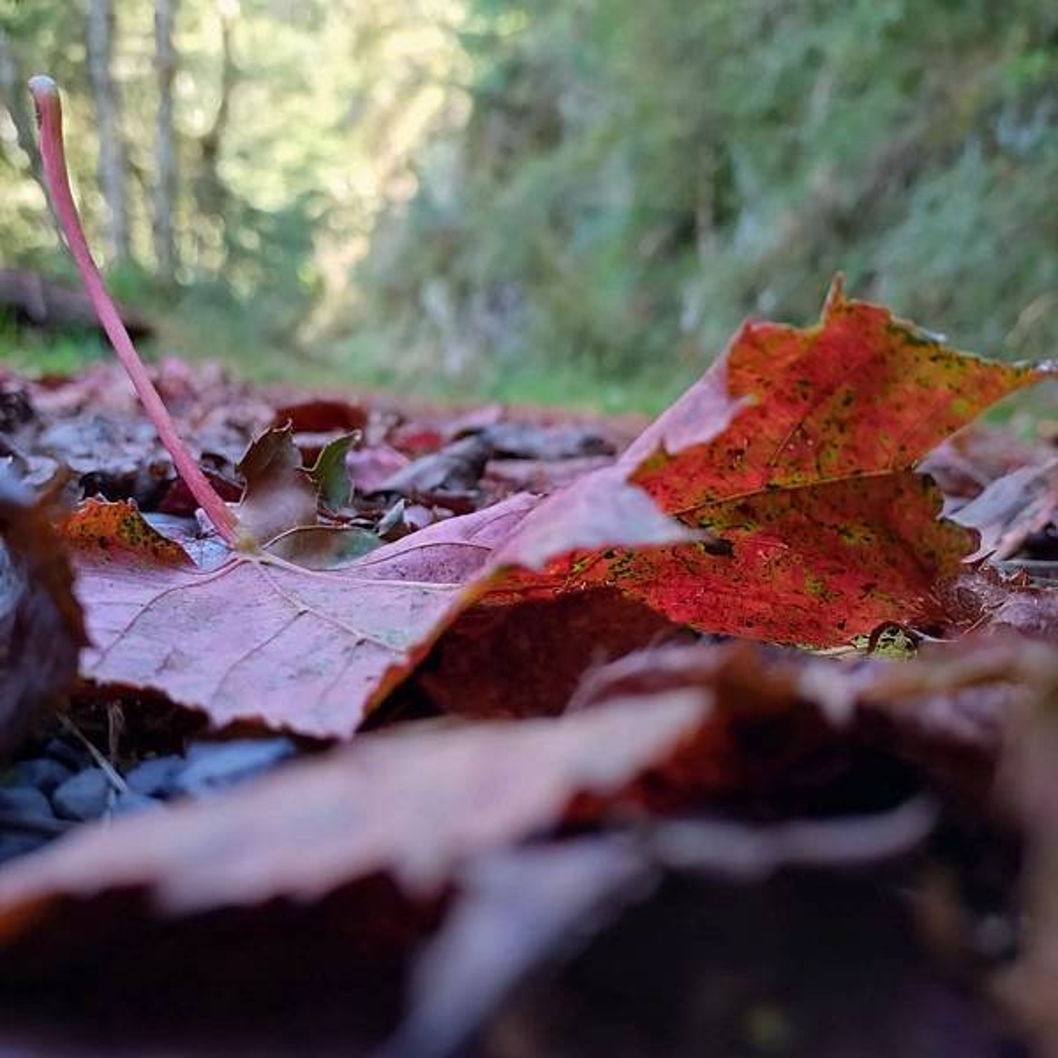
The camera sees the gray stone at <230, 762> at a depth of 26.6 centimeters.
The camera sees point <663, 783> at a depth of 20.7 centimeters.
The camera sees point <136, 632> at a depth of 30.5 centimeters.
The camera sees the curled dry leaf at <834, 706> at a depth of 21.2 centimeters.
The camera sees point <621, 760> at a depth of 19.5 centimeters.
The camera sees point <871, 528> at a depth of 34.1 centimeters.
